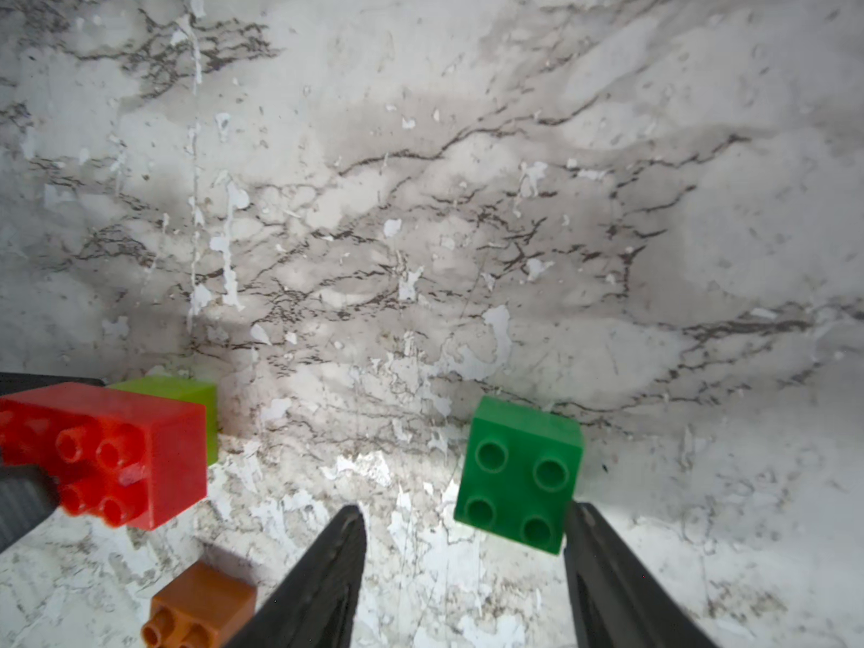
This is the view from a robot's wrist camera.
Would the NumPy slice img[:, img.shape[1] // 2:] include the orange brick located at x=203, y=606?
no
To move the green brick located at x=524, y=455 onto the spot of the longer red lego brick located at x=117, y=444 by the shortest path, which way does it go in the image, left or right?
left
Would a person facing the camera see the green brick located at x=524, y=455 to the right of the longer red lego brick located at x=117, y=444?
no
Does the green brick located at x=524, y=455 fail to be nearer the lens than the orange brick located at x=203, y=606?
no
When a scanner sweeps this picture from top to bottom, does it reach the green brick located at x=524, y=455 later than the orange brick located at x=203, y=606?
no
